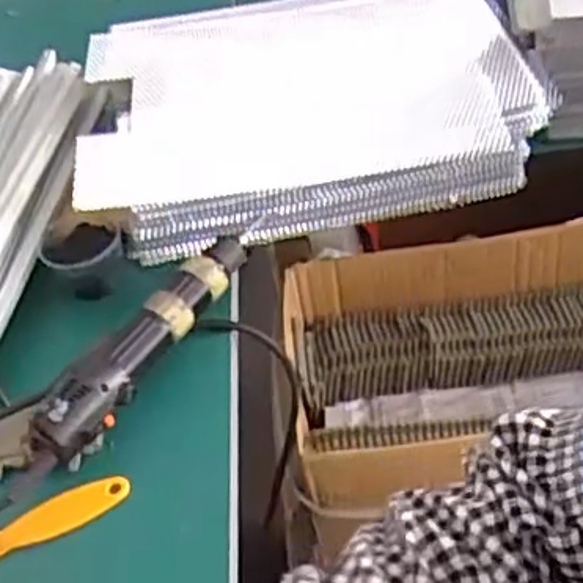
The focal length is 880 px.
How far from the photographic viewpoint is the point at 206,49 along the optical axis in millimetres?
782

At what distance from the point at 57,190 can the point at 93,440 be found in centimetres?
24.7

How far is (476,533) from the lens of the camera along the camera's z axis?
1.241 ft

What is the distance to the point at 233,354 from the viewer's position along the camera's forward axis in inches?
26.95

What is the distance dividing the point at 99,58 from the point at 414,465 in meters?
0.445

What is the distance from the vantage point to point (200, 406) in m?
0.678

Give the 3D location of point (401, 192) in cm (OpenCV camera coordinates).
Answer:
(9.1, -8.1, 72.9)

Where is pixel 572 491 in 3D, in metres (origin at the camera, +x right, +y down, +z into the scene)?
(0.124, 0.088, 0.377)

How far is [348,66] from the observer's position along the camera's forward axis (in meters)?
0.832

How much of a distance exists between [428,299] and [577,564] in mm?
552

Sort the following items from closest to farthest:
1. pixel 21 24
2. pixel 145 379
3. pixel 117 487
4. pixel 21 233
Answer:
pixel 117 487, pixel 145 379, pixel 21 233, pixel 21 24

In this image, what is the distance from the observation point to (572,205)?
39.65 inches

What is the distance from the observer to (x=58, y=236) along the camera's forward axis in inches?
29.17

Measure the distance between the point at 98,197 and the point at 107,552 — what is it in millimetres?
313

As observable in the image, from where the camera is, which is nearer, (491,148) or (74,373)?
(74,373)

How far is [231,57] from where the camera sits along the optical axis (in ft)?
2.597

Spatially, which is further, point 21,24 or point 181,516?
point 21,24

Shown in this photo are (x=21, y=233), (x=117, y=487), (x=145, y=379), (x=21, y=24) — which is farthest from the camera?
(x=21, y=24)

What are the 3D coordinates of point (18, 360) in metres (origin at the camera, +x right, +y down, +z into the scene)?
(-0.216, 0.055, 0.711)

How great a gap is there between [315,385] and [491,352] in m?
0.180

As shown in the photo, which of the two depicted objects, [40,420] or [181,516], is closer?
[40,420]

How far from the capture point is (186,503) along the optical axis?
0.661m
